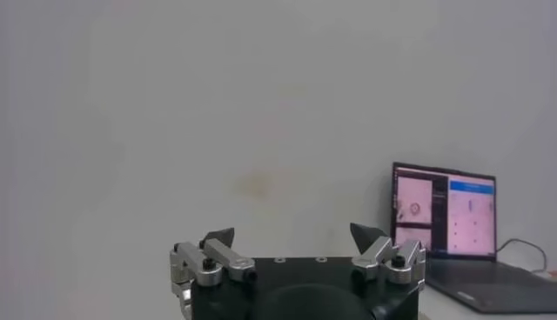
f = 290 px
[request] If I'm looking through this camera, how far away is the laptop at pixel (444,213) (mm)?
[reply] 773 mm
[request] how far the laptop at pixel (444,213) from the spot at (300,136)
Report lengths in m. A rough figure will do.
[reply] 0.45 m
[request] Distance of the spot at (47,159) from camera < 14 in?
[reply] no
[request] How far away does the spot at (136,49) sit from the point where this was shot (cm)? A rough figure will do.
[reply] 62 cm
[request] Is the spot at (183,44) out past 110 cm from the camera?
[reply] no
